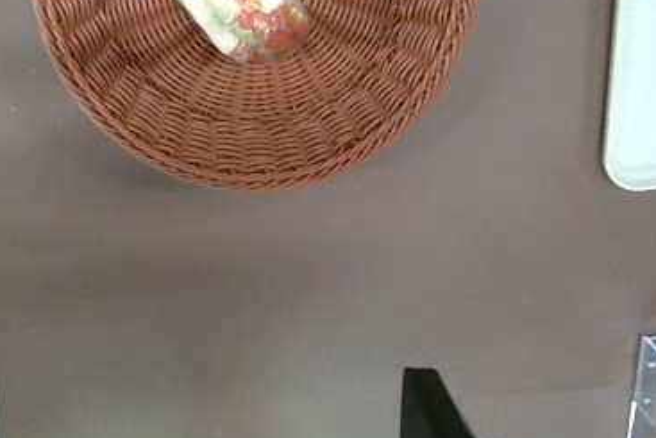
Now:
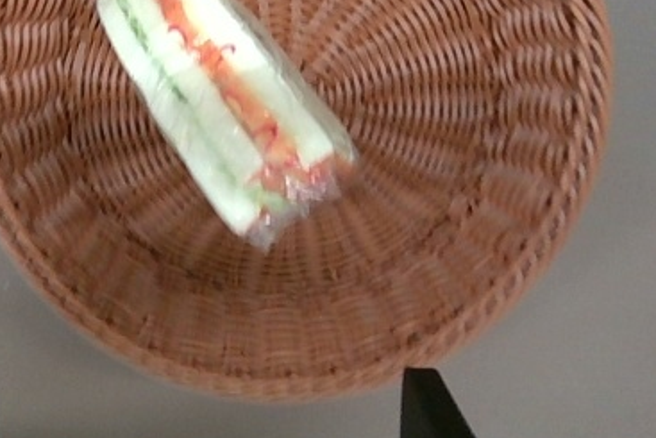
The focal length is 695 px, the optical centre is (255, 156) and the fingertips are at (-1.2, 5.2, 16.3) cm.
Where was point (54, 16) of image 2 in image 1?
out of view
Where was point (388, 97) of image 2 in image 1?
out of view
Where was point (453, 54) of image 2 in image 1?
out of view
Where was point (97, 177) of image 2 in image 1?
[124, 38]
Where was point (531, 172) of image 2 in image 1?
[429, 28]
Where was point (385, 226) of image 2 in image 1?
[330, 71]
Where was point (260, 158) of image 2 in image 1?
[238, 7]
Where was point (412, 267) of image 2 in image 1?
[348, 99]
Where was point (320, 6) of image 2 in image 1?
out of view
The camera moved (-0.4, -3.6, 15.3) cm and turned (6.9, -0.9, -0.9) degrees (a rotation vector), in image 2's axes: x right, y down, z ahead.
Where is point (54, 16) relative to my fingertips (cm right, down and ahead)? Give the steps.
Match in image 1: out of view, so can't triangulate
Depth by eye ≈ 32.8 cm
Right of the camera = (x − centre x) × depth / focal length = (54 − 255) × 32.8 / 695 = -9.5 cm
Down from the camera = (y − centre y) × depth / focal length = (16 − 156) × 32.8 / 695 = -6.6 cm
Offset = (right, down, depth) − fingertips = (-9.5, -6.6, 32.8) − (-1.2, 5.2, 16.3) = (-8.3, -11.8, 16.5) cm
Between the fingers? no
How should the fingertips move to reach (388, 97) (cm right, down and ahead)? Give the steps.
Match in image 1: out of view, so can't triangulate
Depth by eye ≈ 35.0 cm
Right of the camera = (x − centre x) × depth / focal length = (388 − 255) × 35.0 / 695 = 6.7 cm
Down from the camera = (y − centre y) × depth / focal length = (97 − 156) × 35.0 / 695 = -3.0 cm
Offset = (right, down, depth) − fingertips = (6.7, -3.0, 35.0) − (-1.2, 5.2, 16.3) = (7.9, -8.2, 18.7) cm
Between the fingers? no
